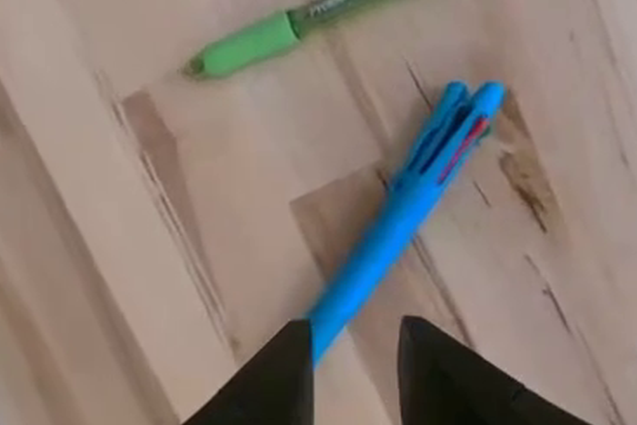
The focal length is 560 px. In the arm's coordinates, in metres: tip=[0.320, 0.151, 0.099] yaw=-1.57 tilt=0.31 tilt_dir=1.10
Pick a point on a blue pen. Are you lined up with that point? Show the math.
Blue pen: at (455, 129)
Going straight down, the gripper lands at: (402, 241)
Offset right in the picture ≈ 0.015 m
Offset up in the picture ≈ 0.038 m
Picture right, in the arm's axes = (cos(yaw), sin(yaw)) = (cos(-1.57), sin(-1.57)) = (0.001, -1.000)
Picture up, in the arm's axes = (-sin(yaw), cos(yaw)) = (1.000, 0.001)
Move = offset right × picture right + offset up × picture up = 0.015 × (0.001, -1.000) + 0.038 × (1.000, 0.001) = (0.038, -0.015) m
Target = tip + move = (0.320, 0.151) + (0.038, -0.015) = (0.358, 0.136) m
Length of the move = √(0.038² + (-0.015)²) = 0.041 m
Lined up (within 0.02 m)? 0.041 ≥ 0.02, so no
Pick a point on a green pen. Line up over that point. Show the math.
Green pen: at (224, 58)
Going straight down, the gripper lands at: (402, 241)
Offset right in the picture ≈ -0.065 m
Offset up in the picture ≈ 0.062 m
Picture right, in the arm's axes = (cos(yaw), sin(yaw)) = (cos(-1.57), sin(-1.57)) = (0.001, -1.000)
Picture up, in the arm's axes = (-sin(yaw), cos(yaw)) = (1.000, 0.001)
Move = offset right × picture right + offset up × picture up = -0.065 × (0.001, -1.000) + 0.062 × (1.000, 0.001) = (0.062, 0.065) m
Target = tip + move = (0.320, 0.151) + (0.062, 0.065) = (0.382, 0.216) m
Length of the move = √(0.062² + 0.065²) = 0.090 m
Lined up already (within 0.02 m)? 0.090 ≥ 0.02, so no
